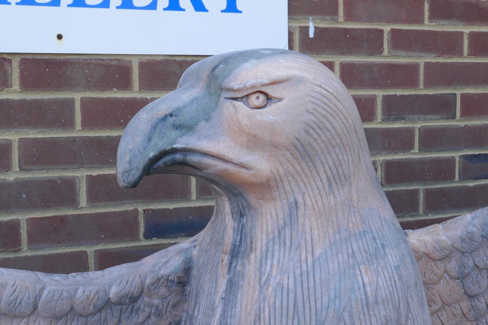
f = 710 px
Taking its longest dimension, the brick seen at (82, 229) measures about 0.21 m.
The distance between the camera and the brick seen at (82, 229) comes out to 1.35 m.
